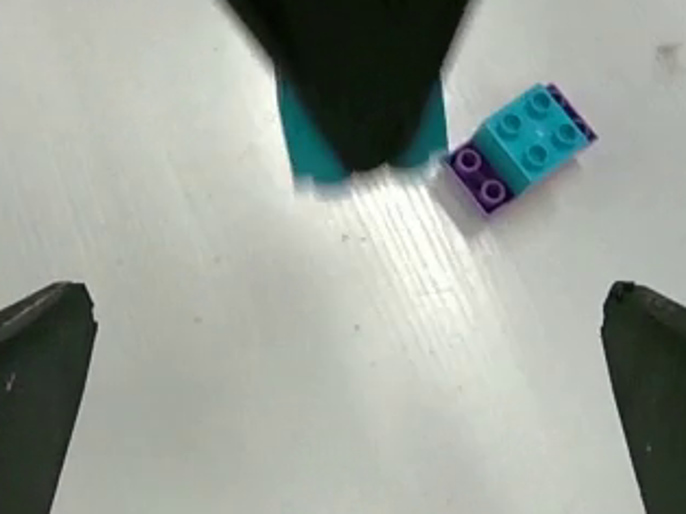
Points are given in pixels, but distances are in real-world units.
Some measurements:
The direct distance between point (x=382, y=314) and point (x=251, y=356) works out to 55 mm.
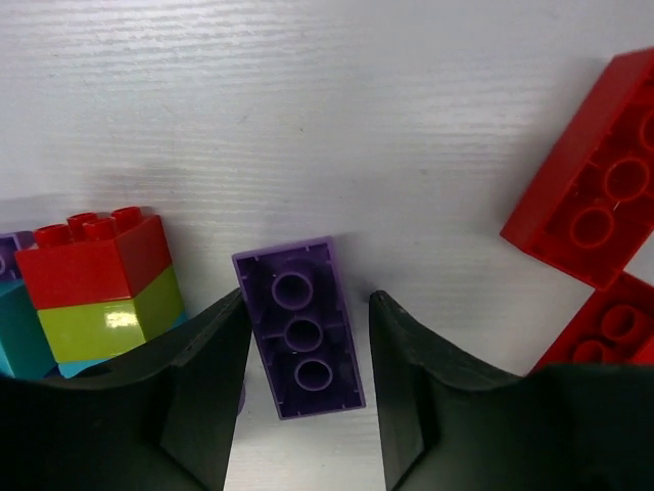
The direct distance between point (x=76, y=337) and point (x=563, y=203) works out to 152 mm.
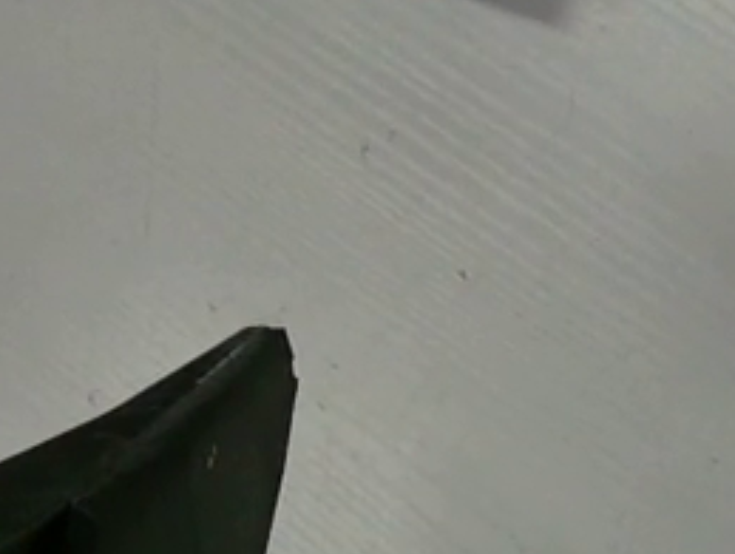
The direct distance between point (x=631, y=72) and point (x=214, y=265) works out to 109 mm.
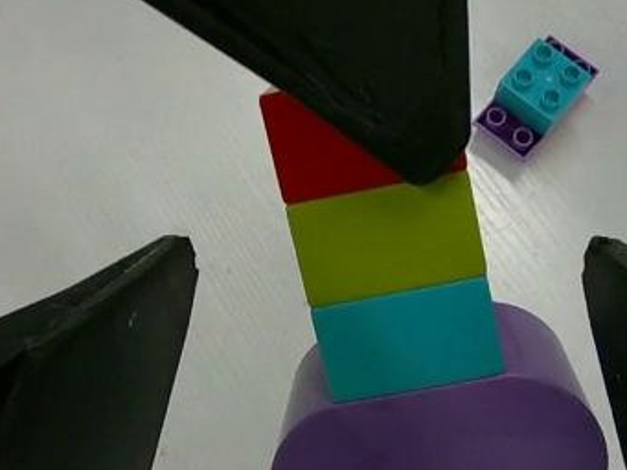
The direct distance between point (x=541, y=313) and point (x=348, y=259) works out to 232 mm.
